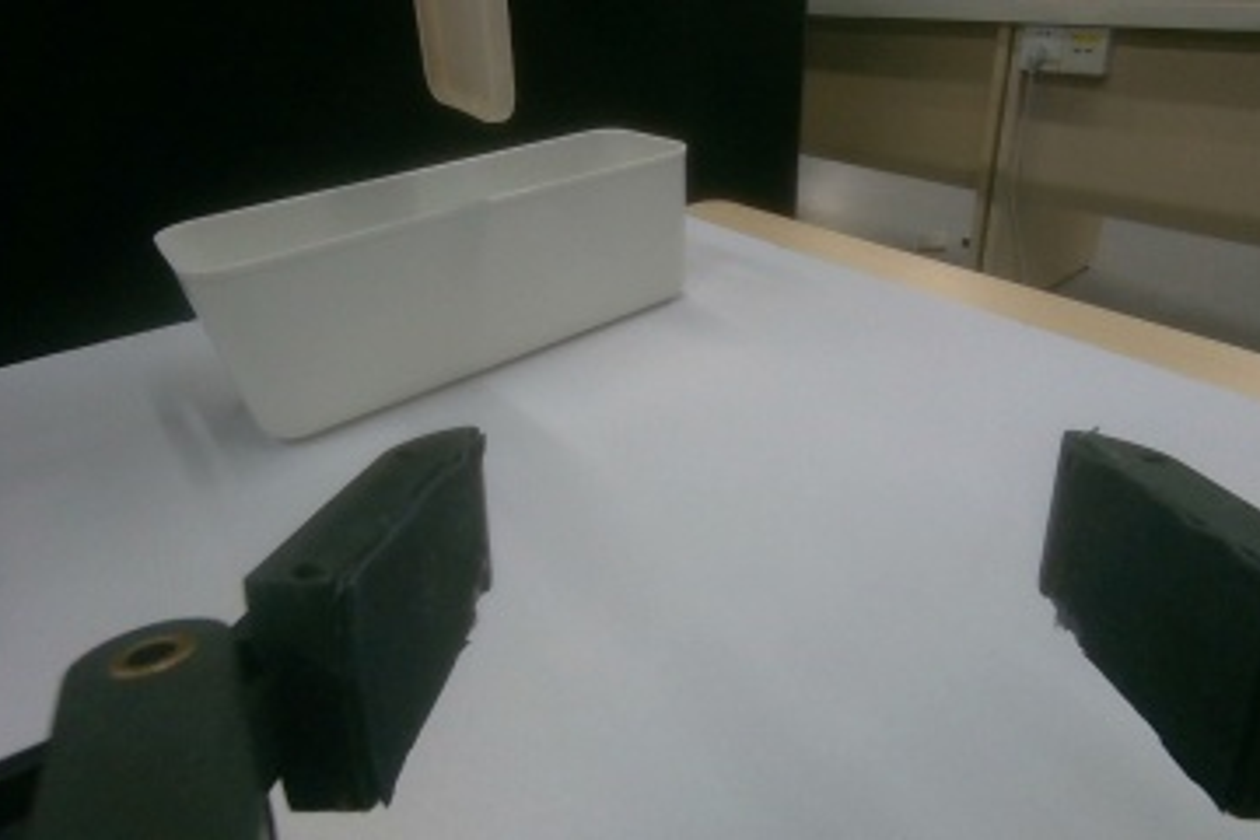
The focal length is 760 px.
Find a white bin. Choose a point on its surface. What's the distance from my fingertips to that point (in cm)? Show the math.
Where the fingertips would meet: pixel (755, 465), depth: about 11.2 cm
White bin: pixel (372, 288), depth: about 36.8 cm
Ahead = object depth - fingertip depth = 36.8 - 11.2 = 25.6 cm
Right of the fingertips: about -16.5 cm
Down from the fingertips: about -7.0 cm
Total distance = sqrt(ahead^2 + right^2 + down^2) = sqrt(25.6^2 + (-16.5)^2 + (-7.0)^2) = 31.3 cm
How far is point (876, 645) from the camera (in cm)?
25.4
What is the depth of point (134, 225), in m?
0.722
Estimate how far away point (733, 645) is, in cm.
25.8
